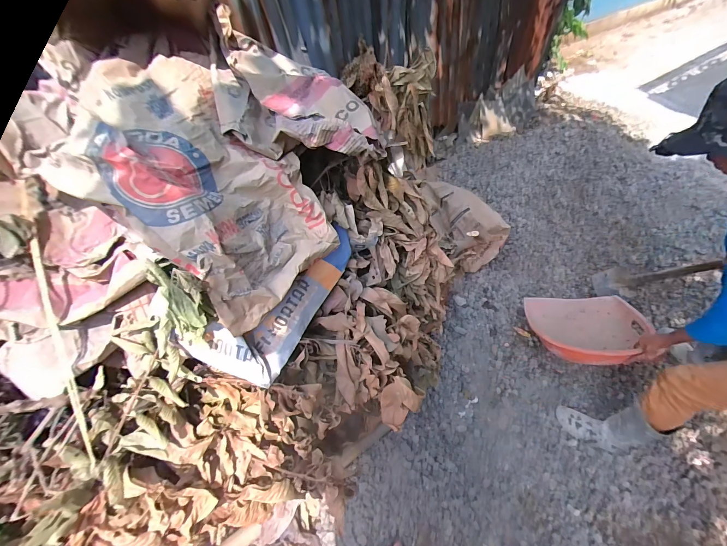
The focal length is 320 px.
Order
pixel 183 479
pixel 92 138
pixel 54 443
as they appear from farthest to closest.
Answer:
1. pixel 183 479
2. pixel 54 443
3. pixel 92 138

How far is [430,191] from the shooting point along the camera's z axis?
5.340 feet

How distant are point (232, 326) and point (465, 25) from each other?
7.164ft

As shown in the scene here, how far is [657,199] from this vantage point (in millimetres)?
1737

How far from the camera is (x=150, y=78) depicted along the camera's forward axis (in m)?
0.665

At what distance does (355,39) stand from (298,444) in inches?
70.43

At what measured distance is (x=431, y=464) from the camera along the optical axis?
3.926 feet

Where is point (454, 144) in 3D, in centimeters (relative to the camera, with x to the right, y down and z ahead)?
(69.4, -97.1, 240.7)

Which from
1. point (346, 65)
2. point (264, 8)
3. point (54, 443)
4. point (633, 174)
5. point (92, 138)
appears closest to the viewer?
point (92, 138)

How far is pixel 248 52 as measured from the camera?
2.577 feet

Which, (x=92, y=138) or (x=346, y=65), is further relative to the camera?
(x=346, y=65)

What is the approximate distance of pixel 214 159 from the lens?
0.677m

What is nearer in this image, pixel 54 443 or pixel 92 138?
pixel 92 138

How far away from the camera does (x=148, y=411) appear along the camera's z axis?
72.5 cm

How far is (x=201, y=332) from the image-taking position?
26.45 inches

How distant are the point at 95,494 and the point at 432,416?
1077mm

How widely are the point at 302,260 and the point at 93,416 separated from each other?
604 mm

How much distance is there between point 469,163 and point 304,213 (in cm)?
171.8

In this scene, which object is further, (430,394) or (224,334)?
(430,394)

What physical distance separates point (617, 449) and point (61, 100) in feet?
6.951

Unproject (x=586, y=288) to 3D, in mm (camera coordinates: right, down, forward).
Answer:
(1169, 82, 1662)

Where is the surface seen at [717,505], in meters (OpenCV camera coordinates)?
(1.270, 0.834, 1.138)

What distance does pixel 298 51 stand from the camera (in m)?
1.448
